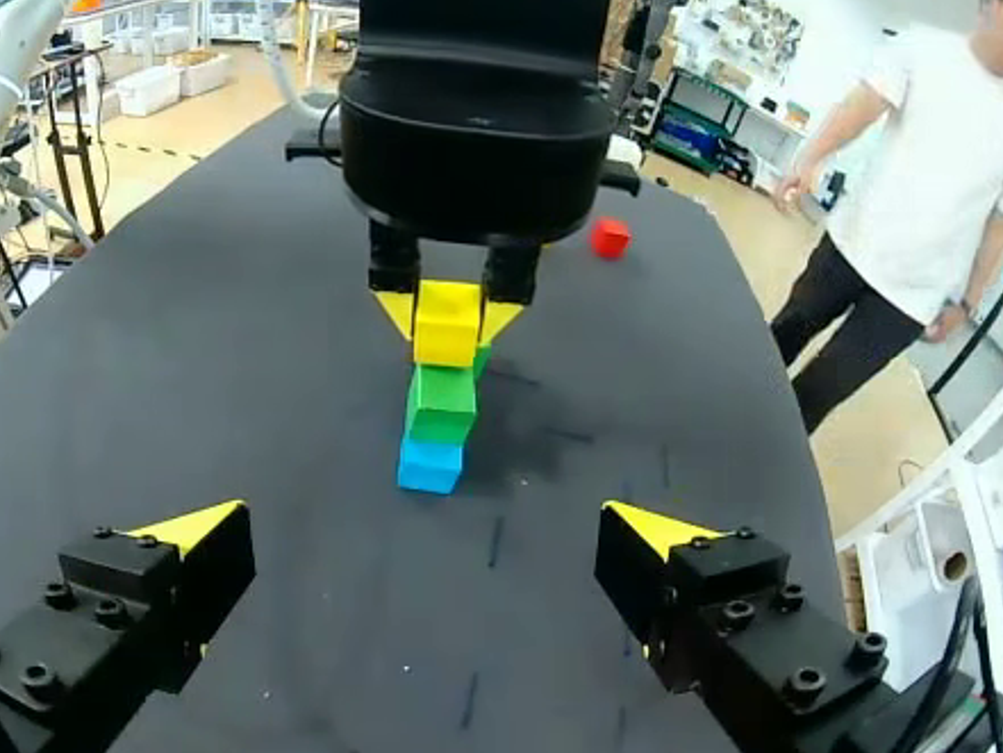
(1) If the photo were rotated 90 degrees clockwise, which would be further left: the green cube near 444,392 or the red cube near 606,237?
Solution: The green cube
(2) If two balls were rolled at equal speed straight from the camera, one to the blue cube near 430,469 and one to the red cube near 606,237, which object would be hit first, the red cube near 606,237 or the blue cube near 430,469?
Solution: The blue cube
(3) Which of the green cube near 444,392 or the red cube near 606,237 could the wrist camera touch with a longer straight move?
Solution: The red cube
